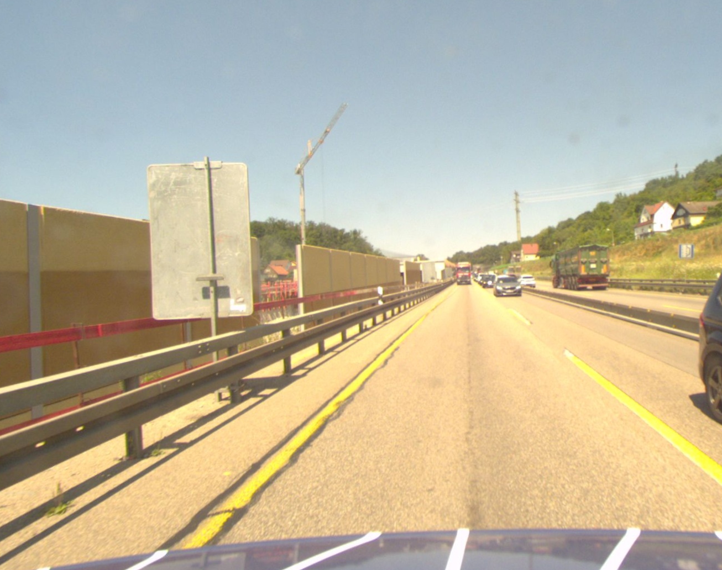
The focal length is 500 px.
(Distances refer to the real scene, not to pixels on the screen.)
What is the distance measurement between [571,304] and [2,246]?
19443 millimetres

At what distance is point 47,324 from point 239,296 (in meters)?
5.69

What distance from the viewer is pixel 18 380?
10.3m

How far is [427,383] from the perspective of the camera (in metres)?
7.73

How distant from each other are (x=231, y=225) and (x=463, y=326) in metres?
9.96

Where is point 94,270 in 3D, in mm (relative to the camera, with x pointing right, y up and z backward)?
(-5392, 317, -12175)

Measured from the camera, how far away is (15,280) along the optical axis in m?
10.3

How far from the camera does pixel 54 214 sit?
1118 cm

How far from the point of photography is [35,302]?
10707 mm

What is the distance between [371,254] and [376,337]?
27954 mm

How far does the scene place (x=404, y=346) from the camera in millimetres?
12108

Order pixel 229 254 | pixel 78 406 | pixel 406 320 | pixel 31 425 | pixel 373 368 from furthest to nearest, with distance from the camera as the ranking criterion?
1. pixel 406 320
2. pixel 373 368
3. pixel 229 254
4. pixel 78 406
5. pixel 31 425

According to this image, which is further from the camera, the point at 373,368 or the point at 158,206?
the point at 373,368

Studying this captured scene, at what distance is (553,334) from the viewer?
40.3 feet

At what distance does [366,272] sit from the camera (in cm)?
3913

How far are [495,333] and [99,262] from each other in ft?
30.8

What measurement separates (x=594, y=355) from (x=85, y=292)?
10444 millimetres

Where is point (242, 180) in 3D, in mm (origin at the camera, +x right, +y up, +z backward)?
(-1425, 1373, -7058)

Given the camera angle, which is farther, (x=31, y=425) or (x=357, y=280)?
(x=357, y=280)

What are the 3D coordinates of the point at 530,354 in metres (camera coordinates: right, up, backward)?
(3.46, -1.40, -9.60)

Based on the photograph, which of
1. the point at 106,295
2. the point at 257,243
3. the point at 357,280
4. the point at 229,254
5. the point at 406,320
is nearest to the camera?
the point at 229,254

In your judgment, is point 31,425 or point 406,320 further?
point 406,320

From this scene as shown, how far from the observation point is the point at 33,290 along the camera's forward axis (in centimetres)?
1072
